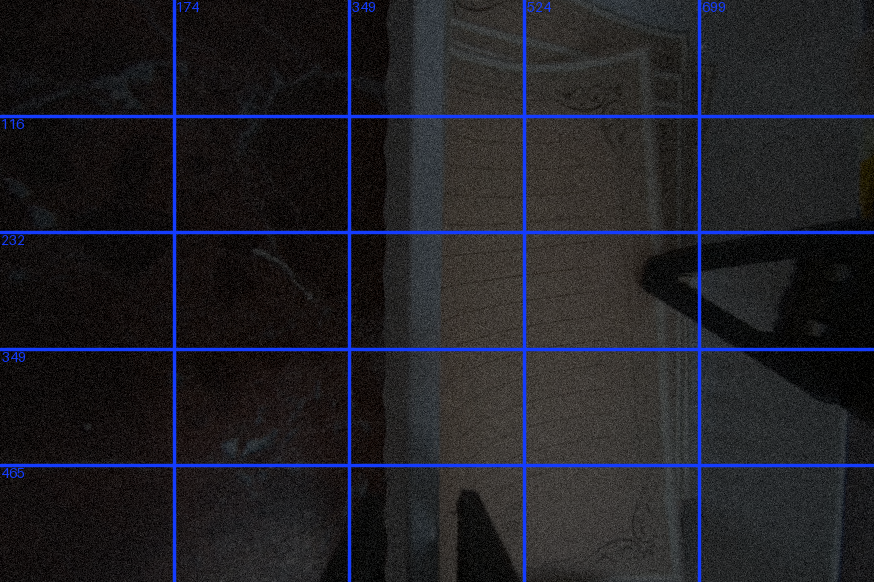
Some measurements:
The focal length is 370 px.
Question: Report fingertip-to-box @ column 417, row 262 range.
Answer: Roughly 6.0 cm

